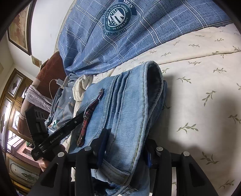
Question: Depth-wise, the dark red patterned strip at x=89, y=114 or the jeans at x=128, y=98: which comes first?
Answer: The jeans is in front.

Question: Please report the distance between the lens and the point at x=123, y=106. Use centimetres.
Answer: 11.6 cm or so.

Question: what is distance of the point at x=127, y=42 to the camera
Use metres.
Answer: 0.257 m or so.

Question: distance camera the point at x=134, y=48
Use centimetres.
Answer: Close to 26.3 cm.

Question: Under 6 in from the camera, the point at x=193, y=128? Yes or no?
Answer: Yes.

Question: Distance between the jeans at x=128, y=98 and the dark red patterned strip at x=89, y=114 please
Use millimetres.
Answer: Roughly 90 mm in a straight line.

